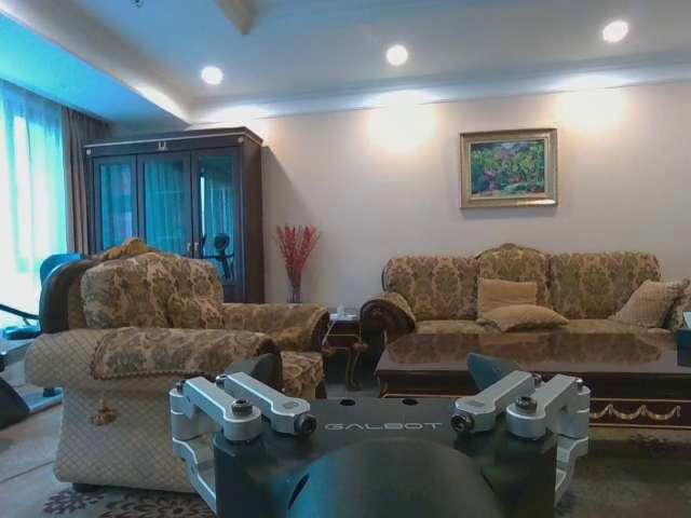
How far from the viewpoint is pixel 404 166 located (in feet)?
12.530

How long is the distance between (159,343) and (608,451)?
2066 millimetres

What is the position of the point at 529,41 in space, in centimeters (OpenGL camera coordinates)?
(136.3, 169.8, -320.7)

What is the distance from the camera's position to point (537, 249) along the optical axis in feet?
11.889

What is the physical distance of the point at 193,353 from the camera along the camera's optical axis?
147.9 centimetres

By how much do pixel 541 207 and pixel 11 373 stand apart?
435.5 cm

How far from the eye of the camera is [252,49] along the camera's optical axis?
3.200 metres

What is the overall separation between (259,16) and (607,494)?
3315 mm

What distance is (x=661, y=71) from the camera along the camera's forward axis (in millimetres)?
3462

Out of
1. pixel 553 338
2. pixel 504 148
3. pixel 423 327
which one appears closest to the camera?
pixel 553 338

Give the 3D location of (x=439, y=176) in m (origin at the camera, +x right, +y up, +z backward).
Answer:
(0.802, 0.789, -3.768)

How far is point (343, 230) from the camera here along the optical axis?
12.827ft

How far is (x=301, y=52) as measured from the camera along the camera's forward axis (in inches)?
129.13

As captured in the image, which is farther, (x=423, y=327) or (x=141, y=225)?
(x=141, y=225)

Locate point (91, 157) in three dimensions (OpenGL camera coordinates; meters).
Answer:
(-2.375, 1.004, -3.901)

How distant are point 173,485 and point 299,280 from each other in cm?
229.9

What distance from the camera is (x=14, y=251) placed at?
341.7cm

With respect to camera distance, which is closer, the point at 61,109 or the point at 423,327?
the point at 423,327

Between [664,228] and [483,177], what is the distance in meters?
1.501

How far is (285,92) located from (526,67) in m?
2.140

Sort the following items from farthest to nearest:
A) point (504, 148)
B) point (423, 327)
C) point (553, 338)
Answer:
point (504, 148) → point (423, 327) → point (553, 338)

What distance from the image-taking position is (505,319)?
278.4cm
